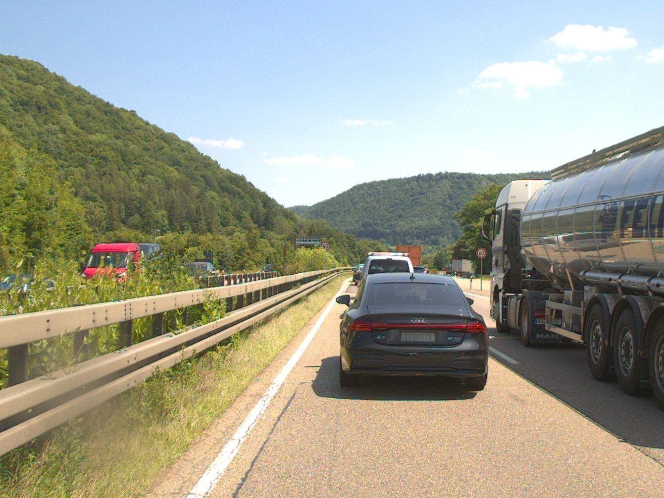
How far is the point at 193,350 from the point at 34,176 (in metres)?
58.7

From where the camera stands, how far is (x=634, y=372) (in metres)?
9.79

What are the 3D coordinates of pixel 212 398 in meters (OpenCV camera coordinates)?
(-1.22, 1.46, 8.45)

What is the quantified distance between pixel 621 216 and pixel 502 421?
411 centimetres

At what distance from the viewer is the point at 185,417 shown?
7606mm

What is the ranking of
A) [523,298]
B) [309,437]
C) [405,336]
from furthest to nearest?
[523,298] → [405,336] → [309,437]

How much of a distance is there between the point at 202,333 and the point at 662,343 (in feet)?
17.9

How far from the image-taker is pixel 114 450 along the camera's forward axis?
19.7ft

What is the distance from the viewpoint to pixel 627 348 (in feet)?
33.1

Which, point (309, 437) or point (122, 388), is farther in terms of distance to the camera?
point (309, 437)

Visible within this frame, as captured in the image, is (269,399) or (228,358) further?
(228,358)

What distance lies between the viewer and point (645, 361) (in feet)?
31.5

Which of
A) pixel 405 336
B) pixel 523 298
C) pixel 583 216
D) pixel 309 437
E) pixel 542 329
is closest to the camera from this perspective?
pixel 309 437

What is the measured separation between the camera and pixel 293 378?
1106cm

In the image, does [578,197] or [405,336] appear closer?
[405,336]

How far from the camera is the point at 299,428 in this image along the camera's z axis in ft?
25.7

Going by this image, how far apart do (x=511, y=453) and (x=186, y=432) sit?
109 inches

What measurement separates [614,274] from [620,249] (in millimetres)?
419

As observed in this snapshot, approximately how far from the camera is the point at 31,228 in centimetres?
6085

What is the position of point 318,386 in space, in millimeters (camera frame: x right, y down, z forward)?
(-173, 1652, 10287)

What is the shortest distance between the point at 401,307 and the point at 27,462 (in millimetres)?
5018

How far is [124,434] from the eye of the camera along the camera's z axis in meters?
6.45

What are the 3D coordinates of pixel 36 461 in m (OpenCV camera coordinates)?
(-1.84, 1.26, 5.17)
